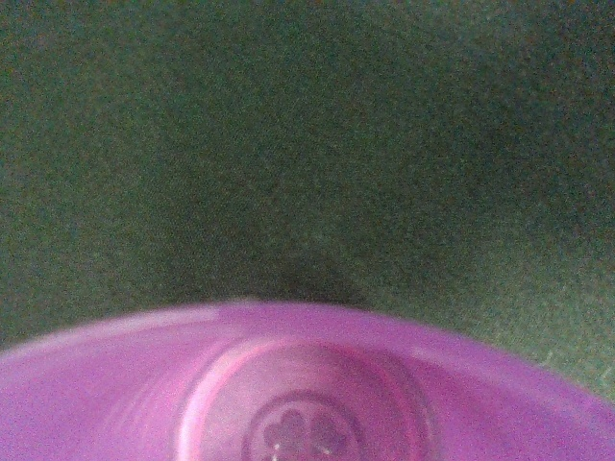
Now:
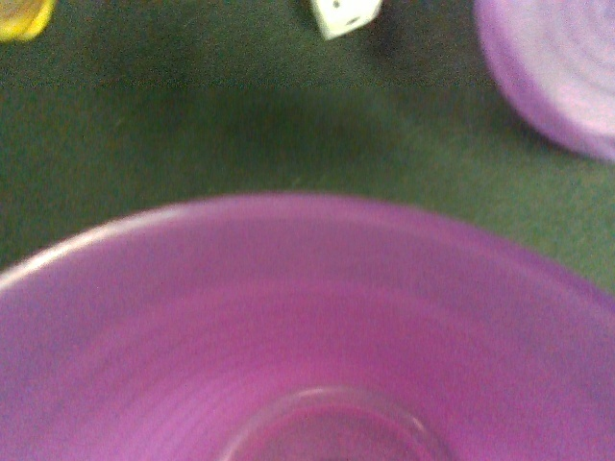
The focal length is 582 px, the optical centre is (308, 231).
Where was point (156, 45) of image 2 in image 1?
out of view
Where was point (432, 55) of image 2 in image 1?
out of view
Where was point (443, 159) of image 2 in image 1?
out of view
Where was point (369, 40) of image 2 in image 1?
out of view
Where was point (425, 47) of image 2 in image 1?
out of view
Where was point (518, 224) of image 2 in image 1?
out of view
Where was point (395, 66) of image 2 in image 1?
out of view
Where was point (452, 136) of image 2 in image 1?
out of view
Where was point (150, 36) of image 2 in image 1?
out of view
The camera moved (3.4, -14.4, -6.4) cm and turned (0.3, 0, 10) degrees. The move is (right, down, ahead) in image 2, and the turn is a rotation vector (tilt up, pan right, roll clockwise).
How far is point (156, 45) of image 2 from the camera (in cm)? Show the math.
Same point in image 1: out of view, so can't triangulate
Depth ≈ 18.0 cm
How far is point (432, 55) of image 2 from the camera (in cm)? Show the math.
Same point in image 1: out of view, so can't triangulate
Depth ≈ 17.8 cm
